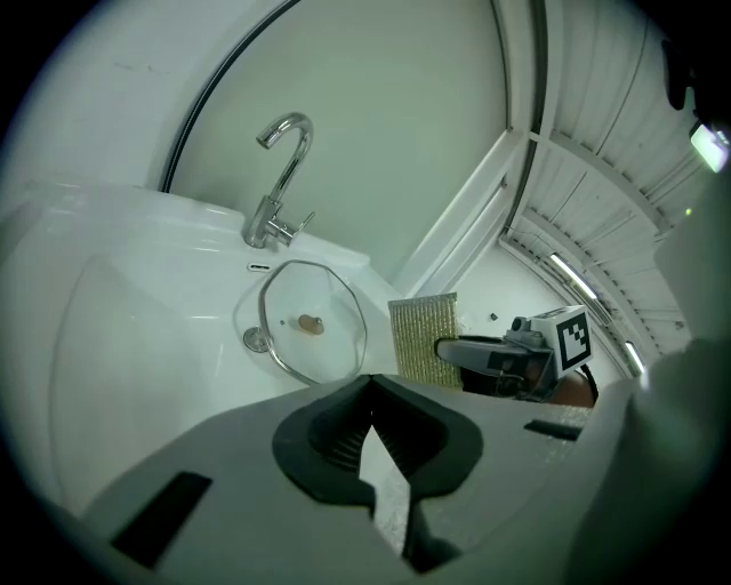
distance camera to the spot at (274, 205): 30.8 cm
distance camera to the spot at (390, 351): 47.7 cm
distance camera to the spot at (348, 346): 47.1 cm
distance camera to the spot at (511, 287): 342.3 cm
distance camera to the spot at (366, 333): 50.6 cm
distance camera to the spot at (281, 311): 42.2 cm
